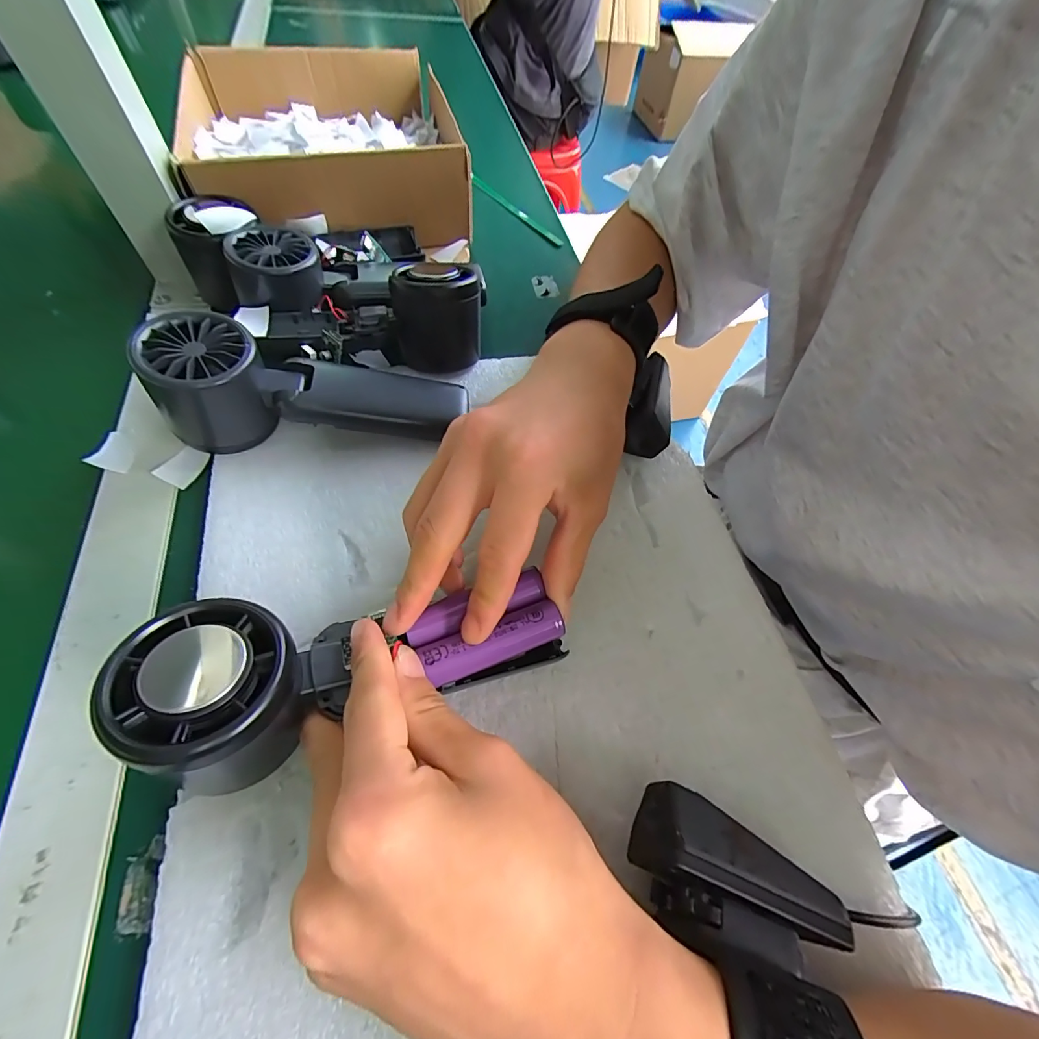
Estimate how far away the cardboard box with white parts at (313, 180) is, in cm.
39.1
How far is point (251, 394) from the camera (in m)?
0.23
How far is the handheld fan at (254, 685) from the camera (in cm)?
17.4
